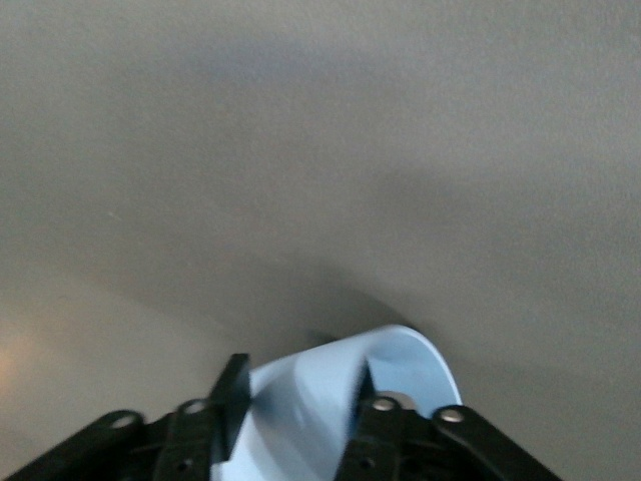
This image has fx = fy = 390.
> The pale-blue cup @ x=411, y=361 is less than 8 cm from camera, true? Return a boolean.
false
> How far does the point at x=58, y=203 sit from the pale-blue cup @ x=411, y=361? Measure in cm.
20.0
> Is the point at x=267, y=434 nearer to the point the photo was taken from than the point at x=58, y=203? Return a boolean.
true
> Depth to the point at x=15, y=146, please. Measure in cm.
20.1
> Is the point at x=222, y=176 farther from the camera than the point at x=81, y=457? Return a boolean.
true
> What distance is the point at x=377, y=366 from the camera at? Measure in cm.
16.4
